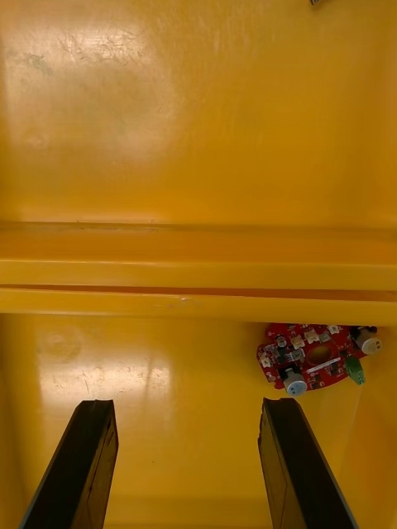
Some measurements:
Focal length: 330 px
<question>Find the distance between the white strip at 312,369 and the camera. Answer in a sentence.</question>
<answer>That's 25.9 cm.</answer>
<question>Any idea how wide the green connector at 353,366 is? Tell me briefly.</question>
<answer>About 1.1 cm across.</answer>
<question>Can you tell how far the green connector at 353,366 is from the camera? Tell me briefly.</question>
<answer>Looks like 25.2 cm.</answer>
